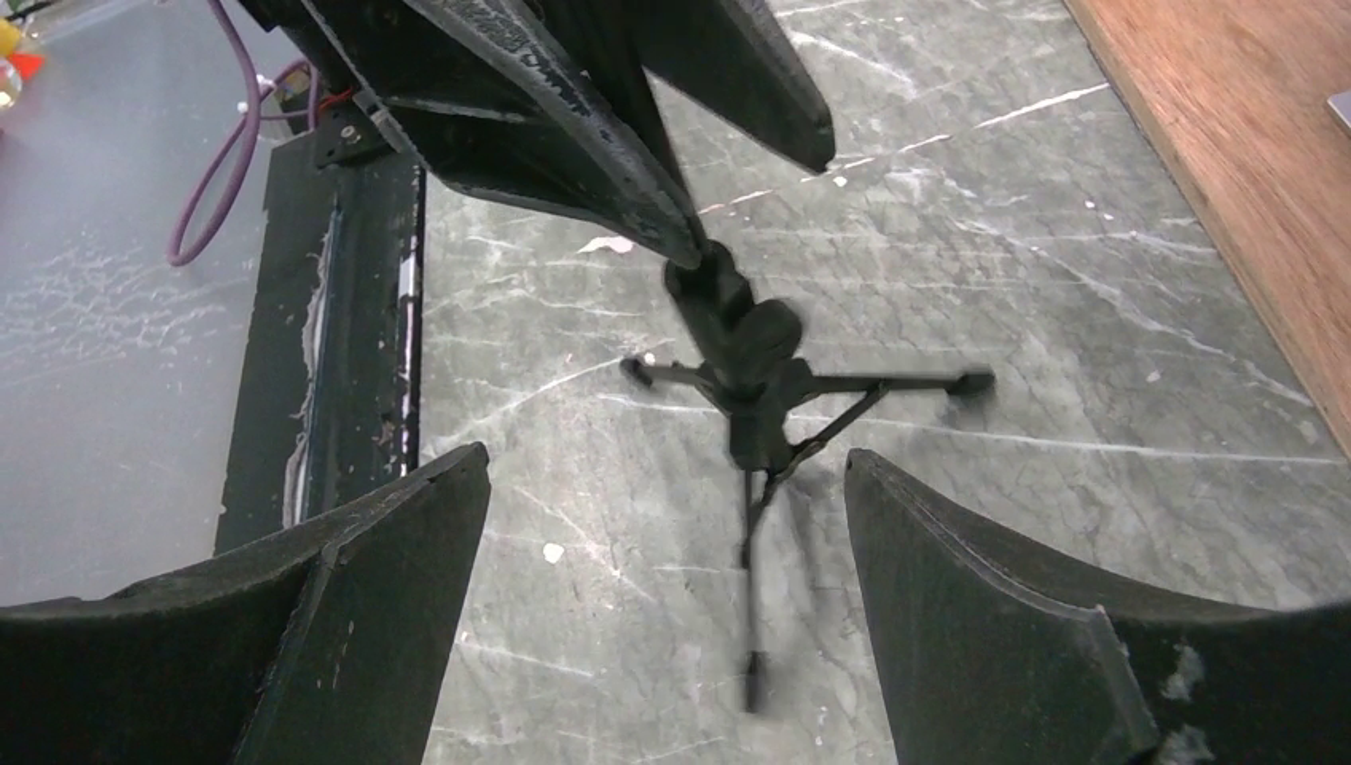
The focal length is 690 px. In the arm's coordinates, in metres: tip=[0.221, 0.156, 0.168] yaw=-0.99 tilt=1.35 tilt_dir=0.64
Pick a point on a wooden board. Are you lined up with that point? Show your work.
Wooden board: at (1225, 67)
Where the gripper would land, going straight down: (773, 597)
Gap right in the image ≈ 0.235 m
Gap up in the image ≈ 0.236 m
Image right, in the arm's axes = (cos(yaw), sin(yaw)) = (cos(-0.99), sin(-0.99)) = (0.549, -0.836)
Image up, in the arm's axes = (-sin(yaw), cos(yaw)) = (0.836, 0.549)
Move = gap right × image right + gap up × image up = 0.235 × (0.549, -0.836) + 0.236 × (0.836, 0.549) = (0.326, -0.067) m
Goal = tip + move = (0.221, 0.156) + (0.326, -0.067) = (0.547, 0.089) m
Length of the move = √(0.326² + (-0.067)²) = 0.333 m
Lined up (within 0.02 m)? 0.333 ≥ 0.02, so no
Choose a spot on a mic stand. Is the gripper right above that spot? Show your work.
Mic stand: at (752, 378)
Where the gripper would land, going straight down: (773, 597)
Gap right in the image ≈ 0.017 m, after correcting for the viewing angle (in raw pixels, the point is left of the landing spot)
Gap up in the image ≈ 0.032 m
Image right, in the arm's axes = (cos(yaw), sin(yaw)) = (cos(-0.99), sin(-0.99)) = (0.549, -0.836)
Image up, in the arm's axes = (-sin(yaw), cos(yaw)) = (0.836, 0.549)
Move = gap right × image right + gap up × image up = 0.017 × (0.549, -0.836) + 0.032 × (0.836, 0.549) = (0.036, 0.003) m
Goal = tip + move = (0.221, 0.156) + (0.036, 0.003) = (0.257, 0.159) m
Length of the move = √(0.036² + 0.003²) = 0.036 m
Lined up (within 0.02 m)? 0.036 ≥ 0.02, so no
